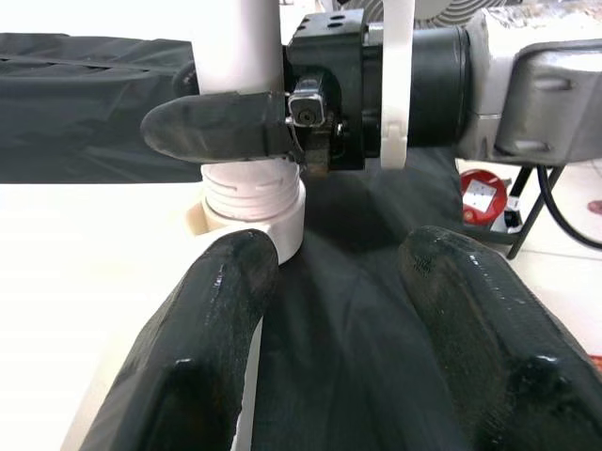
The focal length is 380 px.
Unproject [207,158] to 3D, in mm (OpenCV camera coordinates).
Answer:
(-36, -24, 141)

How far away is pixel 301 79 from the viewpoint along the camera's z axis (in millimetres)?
127

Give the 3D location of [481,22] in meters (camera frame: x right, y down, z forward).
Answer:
(0.058, -0.066, 0.124)

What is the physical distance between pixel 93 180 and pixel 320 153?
195 millimetres

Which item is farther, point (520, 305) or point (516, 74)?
point (516, 74)

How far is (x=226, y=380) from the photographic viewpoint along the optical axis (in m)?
0.061

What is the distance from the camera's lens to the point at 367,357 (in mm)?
172

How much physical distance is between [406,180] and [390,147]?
0.135 metres

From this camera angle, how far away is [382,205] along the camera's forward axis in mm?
247

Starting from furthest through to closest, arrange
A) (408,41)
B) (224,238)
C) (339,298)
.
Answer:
(339,298) > (408,41) > (224,238)

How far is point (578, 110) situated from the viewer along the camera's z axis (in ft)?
0.370

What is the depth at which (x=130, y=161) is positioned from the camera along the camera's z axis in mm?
274

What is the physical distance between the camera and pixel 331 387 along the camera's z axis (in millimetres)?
162

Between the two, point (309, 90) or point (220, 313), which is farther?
point (309, 90)

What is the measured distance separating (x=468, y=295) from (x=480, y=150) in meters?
0.088

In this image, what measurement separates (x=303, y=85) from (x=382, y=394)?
12.6cm

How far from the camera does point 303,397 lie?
159 millimetres

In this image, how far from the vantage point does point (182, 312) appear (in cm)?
6.2

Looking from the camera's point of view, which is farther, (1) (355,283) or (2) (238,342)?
(1) (355,283)

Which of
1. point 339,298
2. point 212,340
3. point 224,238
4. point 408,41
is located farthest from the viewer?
point 339,298

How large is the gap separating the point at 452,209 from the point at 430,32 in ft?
0.439

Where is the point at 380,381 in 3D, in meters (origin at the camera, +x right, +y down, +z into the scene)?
(0.033, 0.067, 0.164)

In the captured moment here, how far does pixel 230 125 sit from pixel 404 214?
144 millimetres
